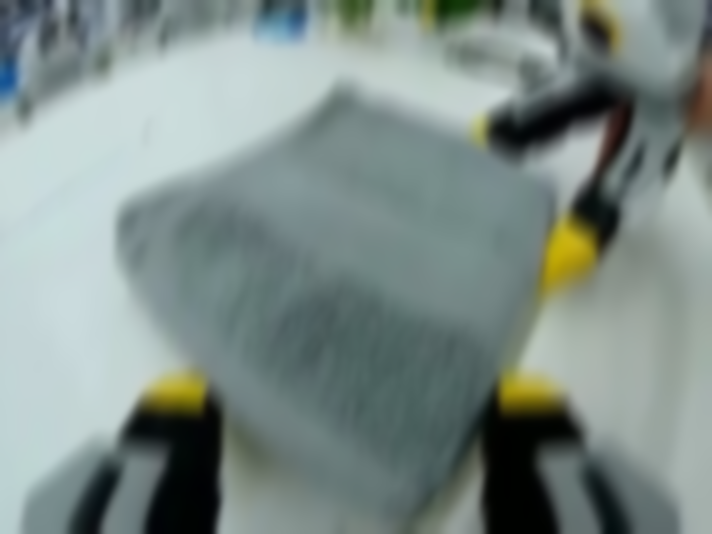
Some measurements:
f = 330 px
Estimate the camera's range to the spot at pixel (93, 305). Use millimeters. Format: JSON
{"estimate_mm": 143}
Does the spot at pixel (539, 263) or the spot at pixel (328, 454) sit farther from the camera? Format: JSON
{"estimate": "spot at pixel (539, 263)"}
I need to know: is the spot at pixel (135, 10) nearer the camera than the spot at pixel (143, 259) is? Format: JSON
{"estimate": false}
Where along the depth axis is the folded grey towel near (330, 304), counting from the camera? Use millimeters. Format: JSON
{"estimate_mm": 109}
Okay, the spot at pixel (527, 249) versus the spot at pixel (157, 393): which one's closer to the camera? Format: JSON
{"estimate": "spot at pixel (157, 393)"}
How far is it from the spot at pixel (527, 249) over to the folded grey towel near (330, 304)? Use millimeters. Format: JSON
{"estimate_mm": 85}
